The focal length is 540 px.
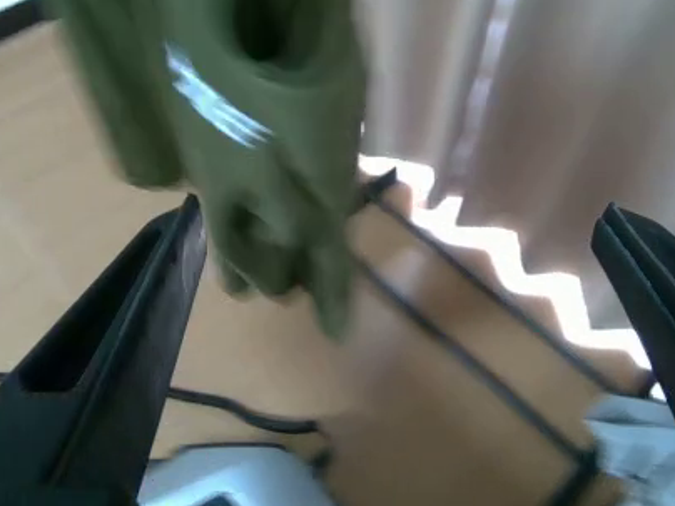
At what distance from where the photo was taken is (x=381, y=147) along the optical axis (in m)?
1.366

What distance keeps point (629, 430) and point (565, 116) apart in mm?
504

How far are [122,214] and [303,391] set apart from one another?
2.166 ft

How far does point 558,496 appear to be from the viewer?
994 millimetres

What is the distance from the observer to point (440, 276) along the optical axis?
4.100 feet

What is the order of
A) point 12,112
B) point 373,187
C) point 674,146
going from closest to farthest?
1. point 674,146
2. point 373,187
3. point 12,112

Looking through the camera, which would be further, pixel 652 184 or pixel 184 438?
pixel 184 438

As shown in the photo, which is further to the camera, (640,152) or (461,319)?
(461,319)

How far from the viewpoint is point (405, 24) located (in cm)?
103.7

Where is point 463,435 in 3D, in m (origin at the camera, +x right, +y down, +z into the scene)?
(0.253, 0.361, 1.072)

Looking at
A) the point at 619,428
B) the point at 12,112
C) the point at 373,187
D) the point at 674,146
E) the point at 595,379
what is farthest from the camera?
the point at 12,112

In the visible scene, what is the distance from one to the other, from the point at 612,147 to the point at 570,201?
147 millimetres

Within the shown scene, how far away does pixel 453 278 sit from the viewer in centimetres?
124.4

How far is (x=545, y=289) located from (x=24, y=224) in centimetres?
128.9

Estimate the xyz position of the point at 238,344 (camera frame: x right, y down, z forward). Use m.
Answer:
(-0.212, 0.199, 1.203)

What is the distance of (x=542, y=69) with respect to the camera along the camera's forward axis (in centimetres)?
86.8

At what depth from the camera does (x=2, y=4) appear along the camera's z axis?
172.7 cm

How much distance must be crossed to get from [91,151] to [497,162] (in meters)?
1.084

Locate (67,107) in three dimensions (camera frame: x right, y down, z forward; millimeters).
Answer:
(-773, -421, 1598)

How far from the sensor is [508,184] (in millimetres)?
1120

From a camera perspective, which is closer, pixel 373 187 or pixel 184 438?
pixel 184 438

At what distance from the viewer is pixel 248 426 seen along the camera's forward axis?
3.669 ft

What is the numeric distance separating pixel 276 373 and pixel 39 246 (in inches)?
27.49
